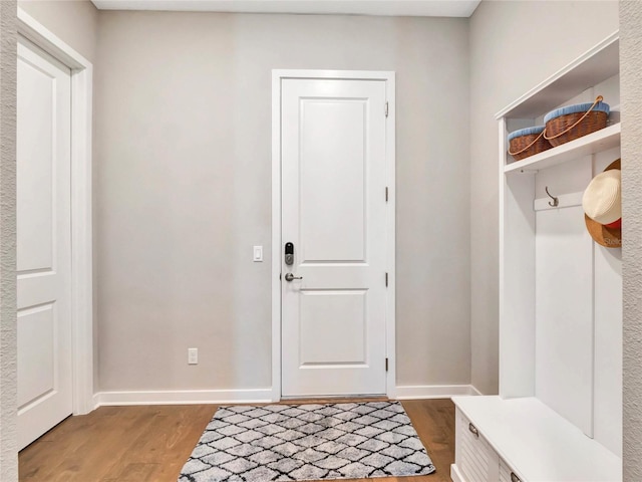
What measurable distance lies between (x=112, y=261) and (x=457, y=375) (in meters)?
2.67

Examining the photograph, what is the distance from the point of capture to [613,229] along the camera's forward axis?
1353 millimetres

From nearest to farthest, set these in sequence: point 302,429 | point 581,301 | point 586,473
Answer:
point 586,473, point 581,301, point 302,429

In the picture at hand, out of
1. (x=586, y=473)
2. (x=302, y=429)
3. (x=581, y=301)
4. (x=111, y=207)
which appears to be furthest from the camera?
(x=111, y=207)

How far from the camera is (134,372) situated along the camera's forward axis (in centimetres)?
273

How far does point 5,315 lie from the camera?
0.63 m

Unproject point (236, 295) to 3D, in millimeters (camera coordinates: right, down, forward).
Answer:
(-621, 401, 2768)

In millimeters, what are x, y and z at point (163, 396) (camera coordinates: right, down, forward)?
(-1139, 1118, 2723)

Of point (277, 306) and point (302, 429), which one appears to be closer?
point (302, 429)

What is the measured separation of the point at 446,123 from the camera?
2.82 metres

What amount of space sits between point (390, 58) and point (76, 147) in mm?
2286

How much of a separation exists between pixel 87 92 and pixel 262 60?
3.98 ft

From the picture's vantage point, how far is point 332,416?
246cm

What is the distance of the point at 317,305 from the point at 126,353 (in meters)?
1.42

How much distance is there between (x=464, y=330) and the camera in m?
2.83

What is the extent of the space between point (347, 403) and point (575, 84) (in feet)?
7.45

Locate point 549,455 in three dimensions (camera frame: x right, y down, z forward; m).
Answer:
(0.83, 0.78, 1.37)

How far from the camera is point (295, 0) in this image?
2592 millimetres

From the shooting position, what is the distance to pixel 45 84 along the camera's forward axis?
2303 millimetres

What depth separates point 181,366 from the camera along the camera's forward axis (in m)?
2.75

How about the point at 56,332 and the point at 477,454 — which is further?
the point at 56,332

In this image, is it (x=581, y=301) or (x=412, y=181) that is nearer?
(x=581, y=301)

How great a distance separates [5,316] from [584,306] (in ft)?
6.08
